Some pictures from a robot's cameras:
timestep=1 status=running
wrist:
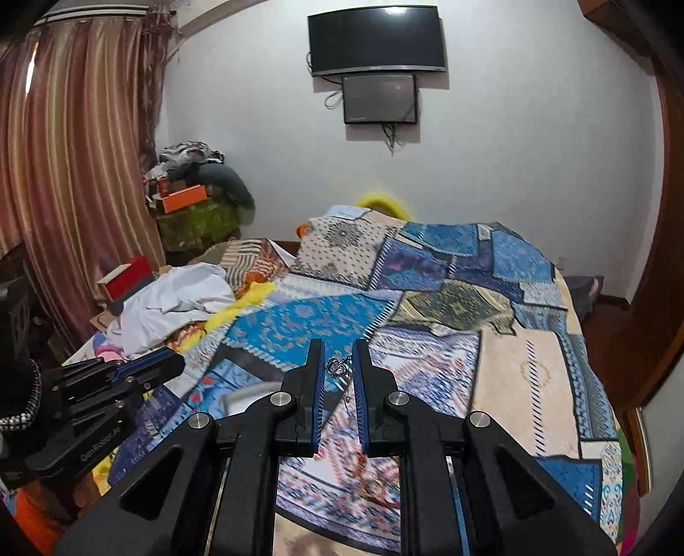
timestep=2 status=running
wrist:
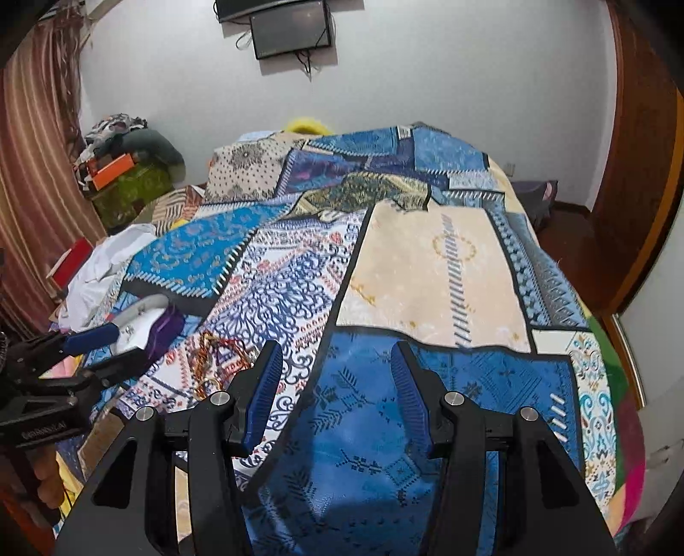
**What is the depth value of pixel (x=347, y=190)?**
about 18.2in

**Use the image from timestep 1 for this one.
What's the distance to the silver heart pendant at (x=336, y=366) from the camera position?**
about 14.3in

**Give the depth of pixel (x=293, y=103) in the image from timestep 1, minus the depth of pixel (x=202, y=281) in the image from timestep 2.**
39.7in

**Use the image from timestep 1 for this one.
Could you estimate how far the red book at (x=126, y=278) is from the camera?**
about 37.1in

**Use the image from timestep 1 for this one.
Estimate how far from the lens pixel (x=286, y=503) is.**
about 6.5in

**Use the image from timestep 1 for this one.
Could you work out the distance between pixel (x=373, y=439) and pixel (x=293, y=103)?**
about 67.4in

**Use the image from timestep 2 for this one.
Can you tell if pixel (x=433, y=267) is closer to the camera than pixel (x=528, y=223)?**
yes

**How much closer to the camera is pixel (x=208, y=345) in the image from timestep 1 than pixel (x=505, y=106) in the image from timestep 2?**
23.5in

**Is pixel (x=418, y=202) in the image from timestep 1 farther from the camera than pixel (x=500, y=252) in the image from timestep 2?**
yes

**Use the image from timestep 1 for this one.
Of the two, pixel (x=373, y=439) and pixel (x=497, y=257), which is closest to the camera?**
pixel (x=373, y=439)

